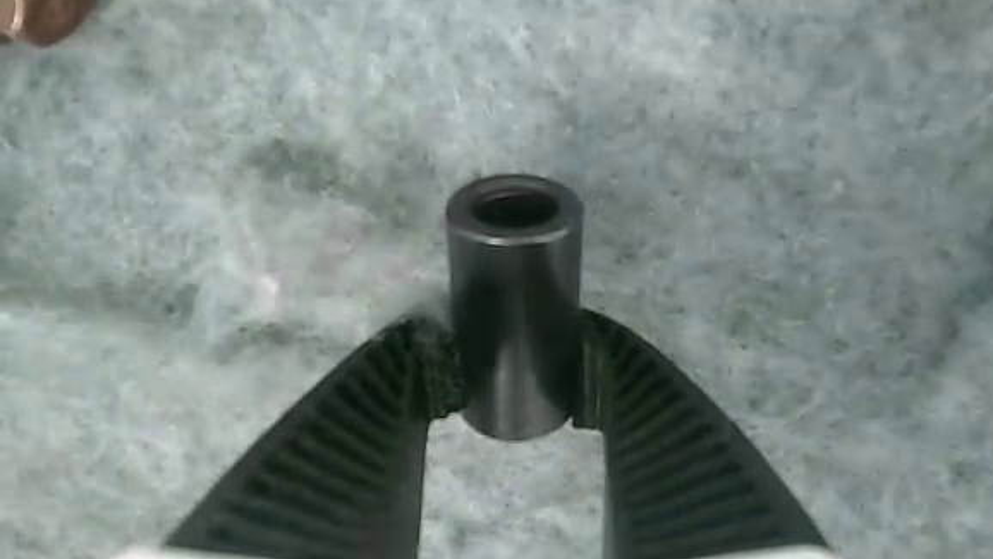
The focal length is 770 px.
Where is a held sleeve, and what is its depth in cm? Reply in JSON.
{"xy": [514, 289], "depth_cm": 10.4}
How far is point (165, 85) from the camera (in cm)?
12.9
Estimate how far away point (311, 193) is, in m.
0.132
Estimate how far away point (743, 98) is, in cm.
12.8
